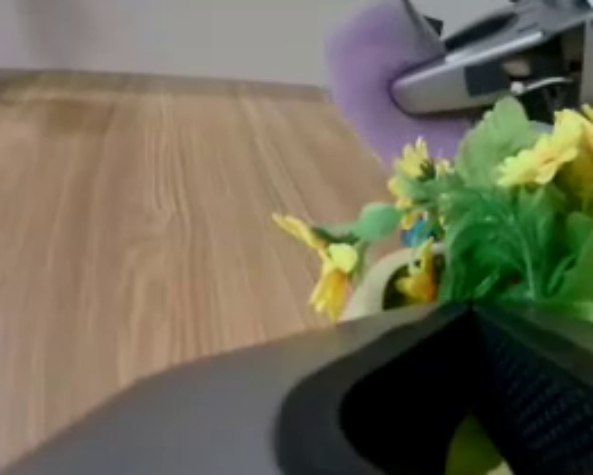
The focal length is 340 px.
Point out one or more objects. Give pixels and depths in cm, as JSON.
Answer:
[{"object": "plant", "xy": [582, 228], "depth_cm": 8.7}]

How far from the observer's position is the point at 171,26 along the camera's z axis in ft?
1.383

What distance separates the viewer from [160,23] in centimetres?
41.7

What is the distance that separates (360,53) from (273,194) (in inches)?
5.51

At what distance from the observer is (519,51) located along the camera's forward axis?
0.126m

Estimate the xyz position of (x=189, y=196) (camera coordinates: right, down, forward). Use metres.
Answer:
(-0.083, -0.029, 0.285)

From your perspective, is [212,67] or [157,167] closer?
[157,167]

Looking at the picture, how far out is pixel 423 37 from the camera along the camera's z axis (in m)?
0.177

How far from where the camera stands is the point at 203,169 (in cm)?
31.5

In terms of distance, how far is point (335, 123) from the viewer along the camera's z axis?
0.425 m

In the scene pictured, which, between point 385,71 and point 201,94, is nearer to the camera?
point 385,71

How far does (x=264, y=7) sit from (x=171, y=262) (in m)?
0.371

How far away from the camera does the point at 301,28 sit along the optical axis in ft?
1.494

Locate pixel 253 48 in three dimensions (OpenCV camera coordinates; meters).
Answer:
(-0.078, -0.256, 0.465)

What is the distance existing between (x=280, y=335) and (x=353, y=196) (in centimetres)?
15.0

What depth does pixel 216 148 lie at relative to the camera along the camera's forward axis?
344 mm

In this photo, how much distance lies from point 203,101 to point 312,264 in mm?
280

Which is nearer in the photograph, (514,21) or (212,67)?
(514,21)
